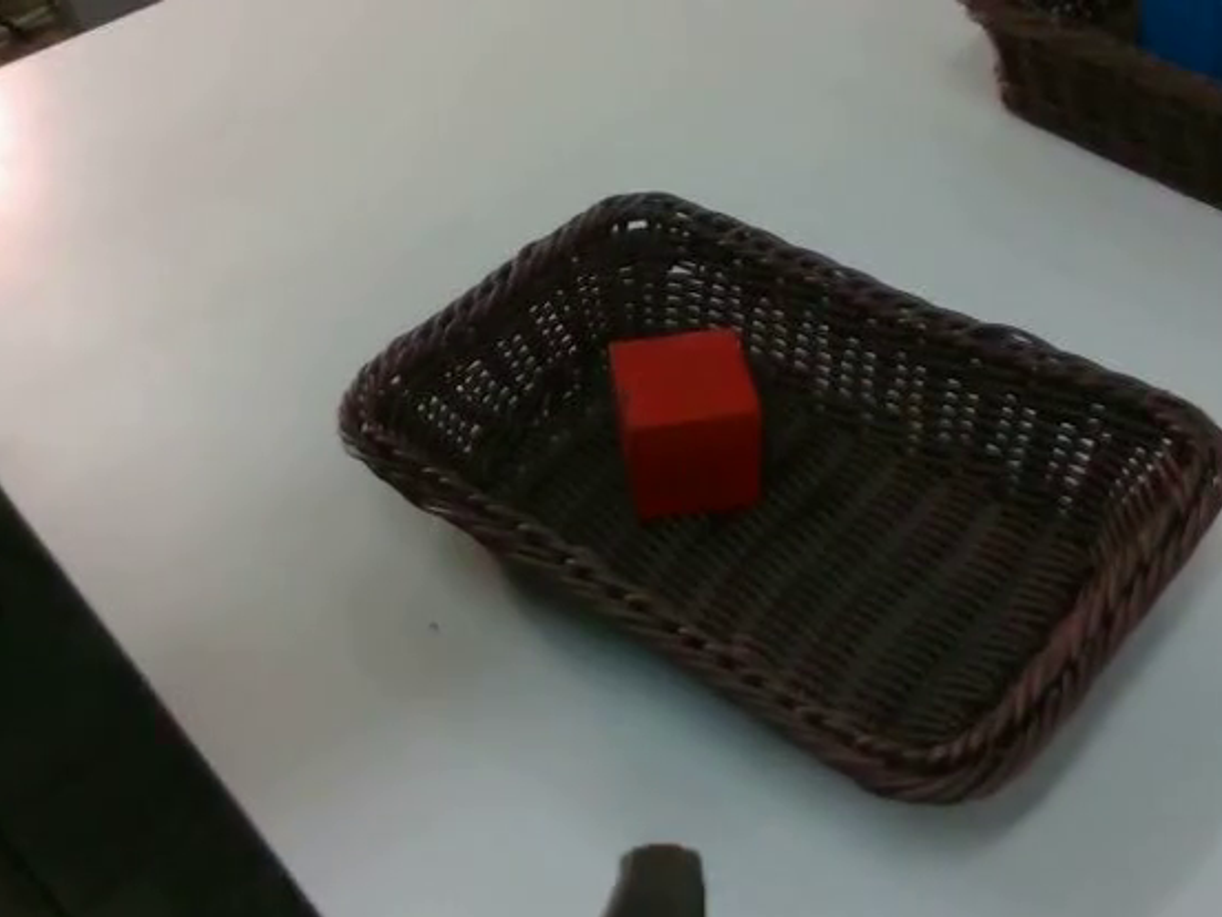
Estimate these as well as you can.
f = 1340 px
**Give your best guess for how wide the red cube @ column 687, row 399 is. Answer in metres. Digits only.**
0.051

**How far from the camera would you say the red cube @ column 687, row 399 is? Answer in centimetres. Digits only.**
49.4

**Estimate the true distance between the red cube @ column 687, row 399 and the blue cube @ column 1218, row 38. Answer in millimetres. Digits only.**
363

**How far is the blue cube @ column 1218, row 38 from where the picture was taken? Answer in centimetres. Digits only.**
65.7

